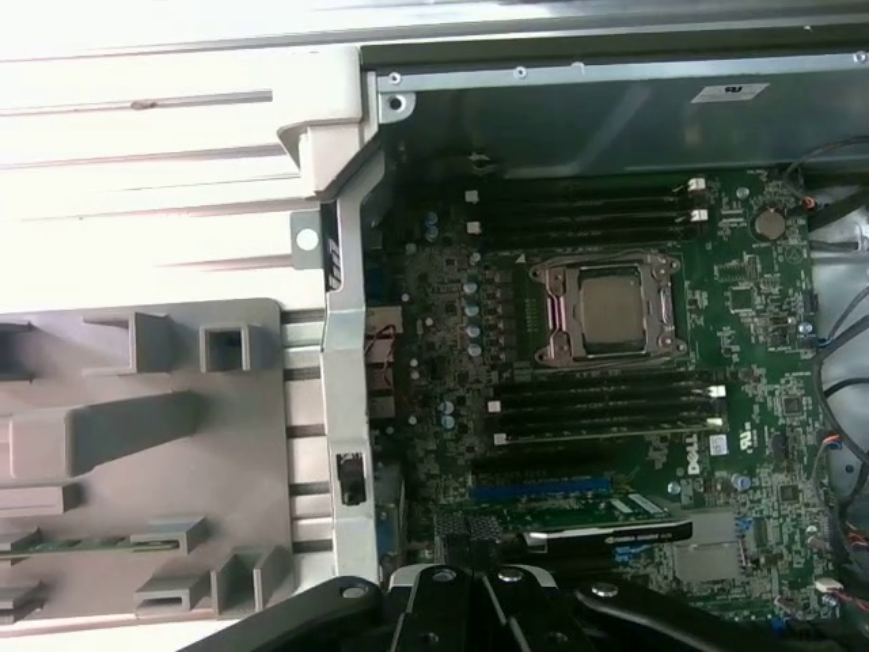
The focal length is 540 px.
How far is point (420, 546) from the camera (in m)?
0.350
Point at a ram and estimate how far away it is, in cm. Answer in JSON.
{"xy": [87, 542], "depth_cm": 35.0}
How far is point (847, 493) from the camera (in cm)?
36.6
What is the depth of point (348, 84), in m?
0.208
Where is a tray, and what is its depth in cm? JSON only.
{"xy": [124, 435], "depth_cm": 27.1}
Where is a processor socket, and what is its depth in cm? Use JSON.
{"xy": [610, 304], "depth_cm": 35.4}
